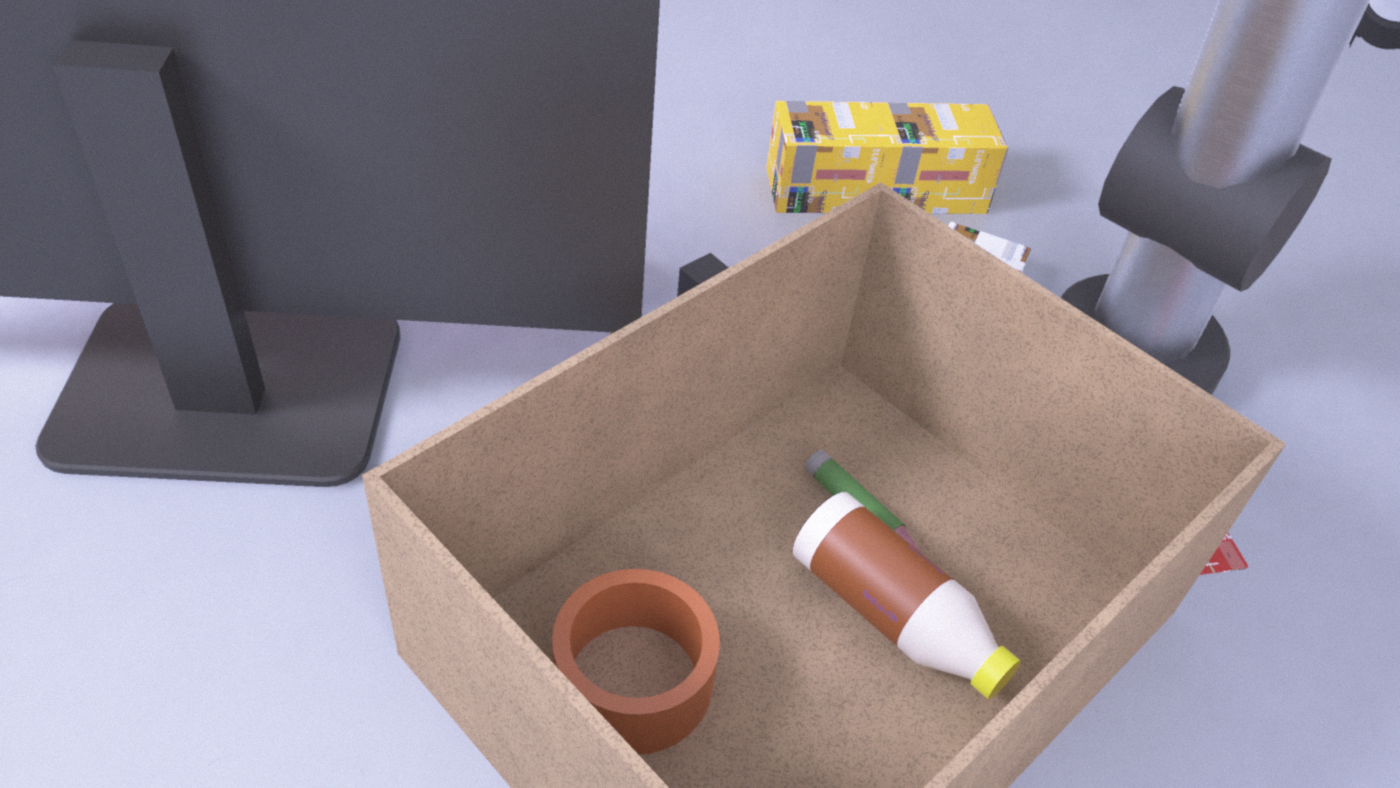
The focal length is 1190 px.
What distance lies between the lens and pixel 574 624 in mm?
692

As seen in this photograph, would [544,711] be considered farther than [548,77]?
No

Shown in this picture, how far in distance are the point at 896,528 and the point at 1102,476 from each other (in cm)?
13.6

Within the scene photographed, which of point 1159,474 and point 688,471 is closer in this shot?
point 1159,474

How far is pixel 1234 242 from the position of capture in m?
0.782

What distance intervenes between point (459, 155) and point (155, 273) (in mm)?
207

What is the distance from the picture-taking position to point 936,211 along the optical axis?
106.0 centimetres

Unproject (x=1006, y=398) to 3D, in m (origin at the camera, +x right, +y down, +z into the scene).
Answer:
(0.206, 0.003, 0.800)

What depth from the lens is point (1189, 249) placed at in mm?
812

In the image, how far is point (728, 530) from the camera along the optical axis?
0.799 metres

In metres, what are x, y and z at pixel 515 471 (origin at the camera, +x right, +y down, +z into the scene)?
(-0.106, 0.044, 0.682)

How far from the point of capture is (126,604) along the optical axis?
0.728 meters

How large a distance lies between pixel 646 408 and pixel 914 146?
0.403 meters

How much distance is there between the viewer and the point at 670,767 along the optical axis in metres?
0.680

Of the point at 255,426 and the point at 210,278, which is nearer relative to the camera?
the point at 210,278

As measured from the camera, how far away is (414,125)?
687 mm

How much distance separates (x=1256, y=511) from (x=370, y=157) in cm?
65.0
